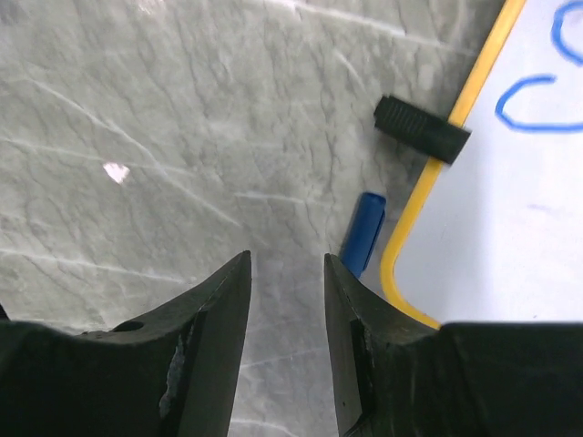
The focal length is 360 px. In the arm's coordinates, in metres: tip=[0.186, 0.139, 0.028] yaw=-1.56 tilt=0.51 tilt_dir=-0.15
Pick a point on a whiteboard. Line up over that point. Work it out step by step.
Whiteboard: pixel (490, 250)
Where the gripper would land: (283, 240)
Gap right in the picture ~ 0.074 m
Gap up in the picture ~ 0.012 m (as if seen from straight overhead; perspective puts the point's pixel below the landing spot)
Picture right, in the arm's axes = (cos(yaw), sin(yaw)) = (cos(-1.56), sin(-1.56)) = (0.011, -1.000)
Picture up, in the arm's axes = (-sin(yaw), cos(yaw)) = (1.000, 0.011)
Move = gap right * picture right + gap up * picture up = 0.074 * (0.011, -1.000) + 0.012 * (1.000, 0.011) = (0.013, -0.074) m
Target = tip + move = (0.186, 0.139) + (0.013, -0.074) = (0.199, 0.065) m
Length of the move = sqrt(0.013**2 + (-0.074)**2) = 0.075 m
Lined up before moving (within 0.02 m)? 0.075 >= 0.02, so no
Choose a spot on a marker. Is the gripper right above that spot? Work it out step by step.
Marker: pixel (369, 216)
Where the gripper would land: (283, 240)
Gap right in the picture ~ 0.038 m
Gap up in the picture ~ 0.014 m
Picture right, in the arm's axes = (cos(yaw), sin(yaw)) = (cos(-1.56), sin(-1.56)) = (0.011, -1.000)
Picture up, in the arm's axes = (-sin(yaw), cos(yaw)) = (1.000, 0.011)
Move = gap right * picture right + gap up * picture up = 0.038 * (0.011, -1.000) + 0.014 * (1.000, 0.011) = (0.014, -0.038) m
Target = tip + move = (0.186, 0.139) + (0.014, -0.038) = (0.200, 0.101) m
Length of the move = sqrt(0.014**2 + (-0.038)**2) = 0.040 m
Lined up (within 0.02 m)? 0.040 >= 0.02, so no
